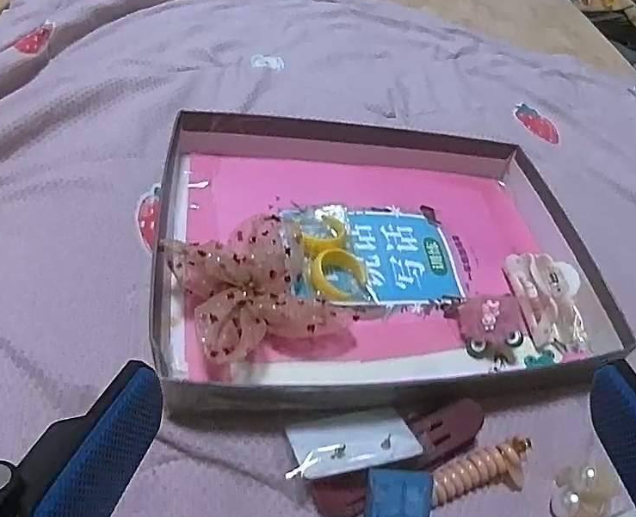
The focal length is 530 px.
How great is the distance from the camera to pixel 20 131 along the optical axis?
358 millimetres

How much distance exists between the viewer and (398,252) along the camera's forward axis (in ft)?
1.229

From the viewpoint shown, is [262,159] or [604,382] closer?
[604,382]

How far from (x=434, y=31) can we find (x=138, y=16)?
389 mm

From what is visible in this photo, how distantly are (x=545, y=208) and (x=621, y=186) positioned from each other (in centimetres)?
16.6

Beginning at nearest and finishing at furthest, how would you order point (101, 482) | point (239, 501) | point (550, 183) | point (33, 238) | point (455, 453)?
point (101, 482) → point (239, 501) → point (455, 453) → point (33, 238) → point (550, 183)

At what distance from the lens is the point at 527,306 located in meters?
0.354

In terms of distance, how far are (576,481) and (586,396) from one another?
0.066 metres

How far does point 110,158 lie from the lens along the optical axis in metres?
0.373

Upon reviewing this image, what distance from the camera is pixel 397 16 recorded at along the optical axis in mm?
663

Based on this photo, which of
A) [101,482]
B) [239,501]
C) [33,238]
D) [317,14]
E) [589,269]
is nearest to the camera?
[101,482]

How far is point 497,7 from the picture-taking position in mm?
853

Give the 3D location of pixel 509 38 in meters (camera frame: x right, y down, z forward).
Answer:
(0.302, -0.352, 0.755)

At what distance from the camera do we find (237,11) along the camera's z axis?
1.870 feet

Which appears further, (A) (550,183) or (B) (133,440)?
(A) (550,183)

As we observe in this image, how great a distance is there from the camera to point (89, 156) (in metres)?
0.368

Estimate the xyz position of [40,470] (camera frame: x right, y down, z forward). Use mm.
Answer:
(-45, 34, 73)

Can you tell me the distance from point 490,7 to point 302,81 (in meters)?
0.547

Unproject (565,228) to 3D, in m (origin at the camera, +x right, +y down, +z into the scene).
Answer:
(0.198, -0.023, 0.391)

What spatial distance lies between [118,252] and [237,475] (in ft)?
0.526

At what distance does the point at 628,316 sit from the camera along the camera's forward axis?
1.246 feet

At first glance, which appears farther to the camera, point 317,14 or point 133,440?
point 317,14

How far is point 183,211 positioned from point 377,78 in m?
0.280
